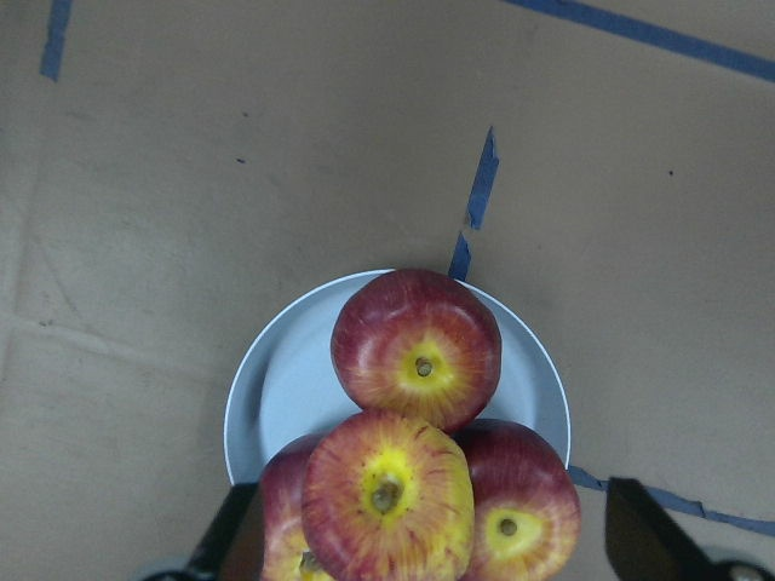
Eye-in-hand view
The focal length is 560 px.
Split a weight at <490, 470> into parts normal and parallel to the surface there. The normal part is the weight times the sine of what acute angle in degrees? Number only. 47
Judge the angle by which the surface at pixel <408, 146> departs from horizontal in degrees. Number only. 0
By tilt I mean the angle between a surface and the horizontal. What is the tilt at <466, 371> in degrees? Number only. 9
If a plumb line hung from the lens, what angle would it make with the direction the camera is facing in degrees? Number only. 8
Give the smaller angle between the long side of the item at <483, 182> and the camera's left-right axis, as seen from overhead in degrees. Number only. 77
